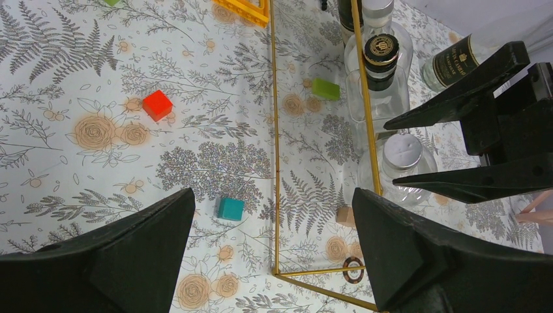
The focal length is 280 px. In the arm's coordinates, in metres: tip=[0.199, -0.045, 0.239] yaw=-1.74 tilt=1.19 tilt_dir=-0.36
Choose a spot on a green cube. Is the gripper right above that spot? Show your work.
Green cube: at (325, 89)
Where the gripper would land: (195, 219)
Error right in the image ≈ 0.203 m
Error up in the image ≈ 0.226 m
Image right, in the arm's axes = (cos(yaw), sin(yaw)) = (cos(-1.74), sin(-1.74)) = (-0.168, -0.986)
Image up, in the arm's axes = (-sin(yaw), cos(yaw)) = (0.986, -0.168)
Move = error right × image right + error up × image up = 0.203 × (-0.168, -0.986) + 0.226 × (0.986, -0.168) = (0.189, -0.238) m
Goal = tip + move = (0.199, -0.045) + (0.189, -0.238) = (0.388, -0.283) m
Distance to move = √(0.189² + (-0.238)²) = 0.304 m
Lined up (within 0.02 m)? 0.304 ≥ 0.02, so no
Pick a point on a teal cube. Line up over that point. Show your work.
Teal cube: at (231, 207)
Where the gripper would land: (195, 219)
Error right in the image ≈ 0.039 m
Error up in the image ≈ 0.015 m
Image right, in the arm's axes = (cos(yaw), sin(yaw)) = (cos(-1.74), sin(-1.74)) = (-0.168, -0.986)
Image up, in the arm's axes = (-sin(yaw), cos(yaw)) = (0.986, -0.168)
Move = error right × image right + error up × image up = 0.039 × (-0.168, -0.986) + 0.015 × (0.986, -0.168) = (0.008, -0.041) m
Goal = tip + move = (0.199, -0.045) + (0.008, -0.041) = (0.207, -0.086) m
Distance to move = √(0.008² + (-0.041)²) = 0.042 m
Lined up already (within 0.02 m)? 0.042 ≥ 0.02, so no
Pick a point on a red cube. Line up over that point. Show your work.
Red cube: at (156, 104)
Where the gripper would land: (195, 219)
Error right in the image ≈ -0.062 m
Error up in the image ≈ 0.135 m
Image right, in the arm's axes = (cos(yaw), sin(yaw)) = (cos(-1.74), sin(-1.74)) = (-0.168, -0.986)
Image up, in the arm's axes = (-sin(yaw), cos(yaw)) = (0.986, -0.168)
Move = error right × image right + error up × image up = -0.062 × (-0.168, -0.986) + 0.135 × (0.986, -0.168) = (0.144, 0.038) m
Goal = tip + move = (0.199, -0.045) + (0.144, 0.038) = (0.343, -0.007) m
Distance to move = √(0.144² + 0.038²) = 0.149 m
Lined up already (within 0.02 m)? 0.149 ≥ 0.02, so no
